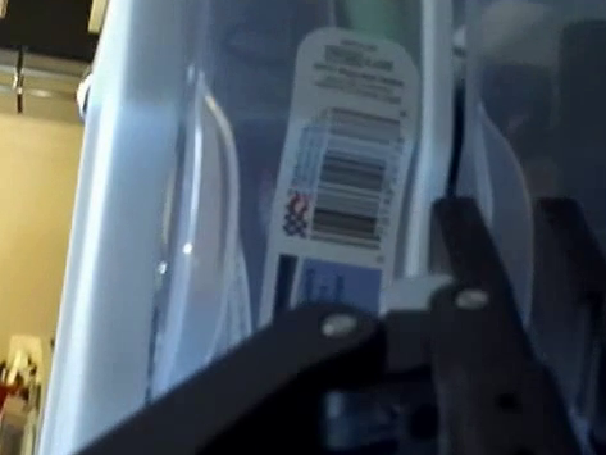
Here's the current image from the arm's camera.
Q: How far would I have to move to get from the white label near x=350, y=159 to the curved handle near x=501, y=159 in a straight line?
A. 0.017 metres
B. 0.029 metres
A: B.
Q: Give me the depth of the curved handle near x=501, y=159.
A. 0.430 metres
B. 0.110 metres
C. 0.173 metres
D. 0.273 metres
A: C.
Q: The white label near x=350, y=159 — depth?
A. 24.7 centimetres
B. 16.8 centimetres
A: B.
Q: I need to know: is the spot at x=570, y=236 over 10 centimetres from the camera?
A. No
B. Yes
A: B.
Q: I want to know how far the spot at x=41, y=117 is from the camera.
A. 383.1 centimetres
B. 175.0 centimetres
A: A.
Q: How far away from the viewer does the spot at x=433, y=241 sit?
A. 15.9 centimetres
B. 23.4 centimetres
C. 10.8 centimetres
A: A.
